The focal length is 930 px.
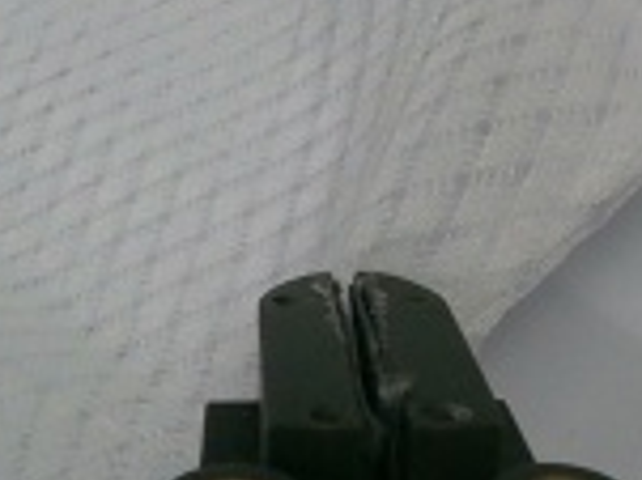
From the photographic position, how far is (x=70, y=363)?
0.133m

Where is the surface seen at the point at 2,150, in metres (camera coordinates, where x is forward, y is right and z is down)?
(0.152, -0.052, -0.014)

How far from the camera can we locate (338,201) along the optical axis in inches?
5.01

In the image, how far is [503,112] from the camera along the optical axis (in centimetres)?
11.8

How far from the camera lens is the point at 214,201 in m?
0.142

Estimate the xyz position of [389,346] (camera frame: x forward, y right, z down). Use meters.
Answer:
(0.087, 0.006, 0.010)

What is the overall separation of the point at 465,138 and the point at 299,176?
3.1cm

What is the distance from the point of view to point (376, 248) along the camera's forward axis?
113 mm

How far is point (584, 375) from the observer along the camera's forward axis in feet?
0.405

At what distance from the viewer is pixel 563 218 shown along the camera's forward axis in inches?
4.38

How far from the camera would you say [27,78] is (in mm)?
159

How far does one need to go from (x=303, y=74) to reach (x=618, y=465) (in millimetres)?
78

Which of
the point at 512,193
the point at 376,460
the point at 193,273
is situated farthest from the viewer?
the point at 193,273

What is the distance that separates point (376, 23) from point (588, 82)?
0.147ft

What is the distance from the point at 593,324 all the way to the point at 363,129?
0.042 metres

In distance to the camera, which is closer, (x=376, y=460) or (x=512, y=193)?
(x=376, y=460)

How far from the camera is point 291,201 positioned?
0.442ft

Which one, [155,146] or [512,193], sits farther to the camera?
[155,146]

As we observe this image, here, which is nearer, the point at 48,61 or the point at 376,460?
the point at 376,460

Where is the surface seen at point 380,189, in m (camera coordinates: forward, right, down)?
(0.118, 0.007, -0.006)

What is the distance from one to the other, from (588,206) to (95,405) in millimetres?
72

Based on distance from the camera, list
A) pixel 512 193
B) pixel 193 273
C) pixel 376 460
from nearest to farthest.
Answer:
pixel 376 460 → pixel 512 193 → pixel 193 273
